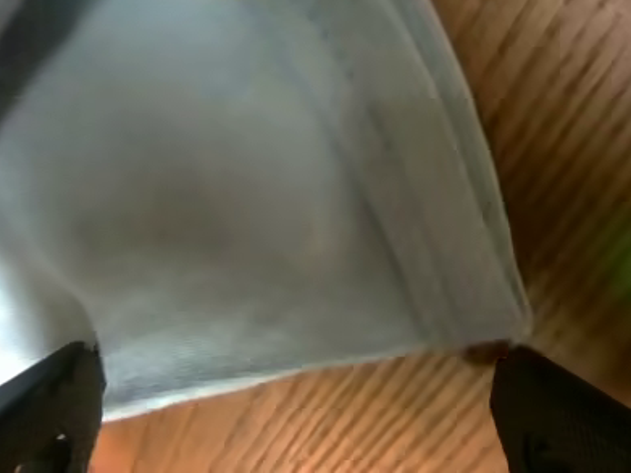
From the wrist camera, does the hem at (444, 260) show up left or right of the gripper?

Right

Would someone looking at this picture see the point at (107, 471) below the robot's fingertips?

Yes

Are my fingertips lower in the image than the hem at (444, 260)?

Yes

